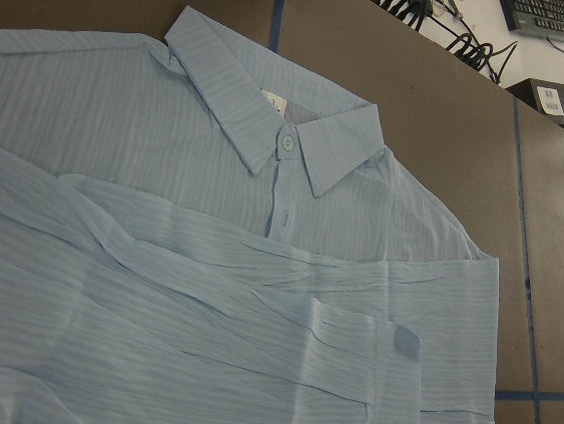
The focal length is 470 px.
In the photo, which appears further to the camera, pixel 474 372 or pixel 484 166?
pixel 484 166

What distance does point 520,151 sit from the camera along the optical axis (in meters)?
0.642

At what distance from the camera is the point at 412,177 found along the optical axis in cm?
49.0

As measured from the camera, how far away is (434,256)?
1.581 ft

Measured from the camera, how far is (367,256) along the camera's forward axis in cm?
42.7

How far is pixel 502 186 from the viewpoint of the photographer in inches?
23.39

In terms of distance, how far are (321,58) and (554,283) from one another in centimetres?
44.5

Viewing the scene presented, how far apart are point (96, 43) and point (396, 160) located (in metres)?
0.299

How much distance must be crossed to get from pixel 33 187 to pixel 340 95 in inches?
11.18

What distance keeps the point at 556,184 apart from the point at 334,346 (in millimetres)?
498

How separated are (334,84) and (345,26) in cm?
7.3

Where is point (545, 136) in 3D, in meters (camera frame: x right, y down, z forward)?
(0.397, -0.113, 0.698)

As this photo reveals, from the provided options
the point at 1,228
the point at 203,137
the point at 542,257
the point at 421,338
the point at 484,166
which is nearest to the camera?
the point at 1,228

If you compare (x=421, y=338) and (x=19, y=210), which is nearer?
(x=19, y=210)

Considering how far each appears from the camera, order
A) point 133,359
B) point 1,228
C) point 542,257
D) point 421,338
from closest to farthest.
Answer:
1. point 1,228
2. point 133,359
3. point 421,338
4. point 542,257

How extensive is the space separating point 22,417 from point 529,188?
2.070ft

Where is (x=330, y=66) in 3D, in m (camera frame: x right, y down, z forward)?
(0.047, -0.140, 0.451)

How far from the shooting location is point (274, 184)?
383mm

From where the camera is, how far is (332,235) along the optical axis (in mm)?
409

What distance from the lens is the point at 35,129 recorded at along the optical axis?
287 millimetres

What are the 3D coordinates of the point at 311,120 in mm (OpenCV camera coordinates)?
(26, -82, 422)

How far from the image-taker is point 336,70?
0.455 metres

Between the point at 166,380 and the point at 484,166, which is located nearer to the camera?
the point at 166,380
